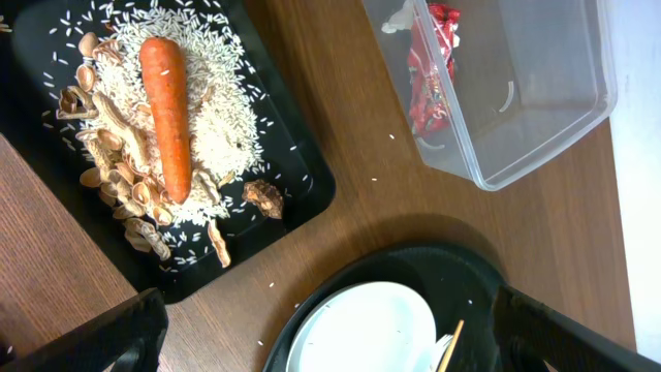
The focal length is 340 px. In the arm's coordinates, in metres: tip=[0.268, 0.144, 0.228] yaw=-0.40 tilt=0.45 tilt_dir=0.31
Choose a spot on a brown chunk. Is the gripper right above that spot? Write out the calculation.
Brown chunk: at (262, 195)
Where the gripper would land: (243, 183)
Gap right in the image ≈ 0.015 m
Gap up in the image ≈ -0.010 m
Image right, in the arm's axes = (cos(yaw), sin(yaw)) = (cos(-0.40), sin(-0.40)) = (0.921, -0.389)
Image up, in the arm's axes = (-sin(yaw), cos(yaw)) = (0.389, 0.921)
Move = gap right · image right + gap up · image up = 0.015 · (0.921, -0.389) + (-0.010) · (0.389, 0.921) = (0.010, -0.015) m
Goal = tip + move = (0.268, 0.144) + (0.010, -0.015) = (0.278, 0.129) m
Length of the move = √(0.010² + (-0.015)²) = 0.018 m
Lined up (within 0.02 m)? 0.018 < 0.02, so yes
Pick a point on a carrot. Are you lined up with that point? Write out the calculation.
Carrot: at (161, 56)
Where the gripper would land: (243, 183)
Gap right in the image ≈ -0.060 m
Gap up in the image ≈ 0.103 m
Image right, in the arm's axes = (cos(yaw), sin(yaw)) = (cos(-0.40), sin(-0.40)) = (0.921, -0.389)
Image up, in the arm's axes = (-sin(yaw), cos(yaw)) = (0.389, 0.921)
Move = gap right · image right + gap up · image up = -0.060 · (0.921, -0.389) + 0.103 · (0.389, 0.921) = (-0.015, 0.118) m
Goal = tip + move = (0.268, 0.144) + (-0.015, 0.118) = (0.253, 0.262) m
Length of the move = √((-0.015)² + 0.118²) = 0.119 m
Lined up (within 0.02 m)? 0.119 ≥ 0.02, so no
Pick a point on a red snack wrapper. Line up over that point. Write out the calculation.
Red snack wrapper: at (428, 113)
Where the gripper would land: (243, 183)
Gap right in the image ≈ 0.166 m
Gap up in the image ≈ 0.067 m
Image right, in the arm's axes = (cos(yaw), sin(yaw)) = (cos(-0.40), sin(-0.40)) = (0.921, -0.389)
Image up, in the arm's axes = (-sin(yaw), cos(yaw)) = (0.389, 0.921)
Move = gap right · image right + gap up · image up = 0.166 · (0.921, -0.389) + 0.067 · (0.389, 0.921) = (0.179, -0.003) m
Goal = tip + move = (0.268, 0.144) + (0.179, -0.003) = (0.447, 0.141) m
Length of the move = √(0.179² + (-0.003)²) = 0.179 m
Already lined up (within 0.02 m)? 0.179 ≥ 0.02, so no
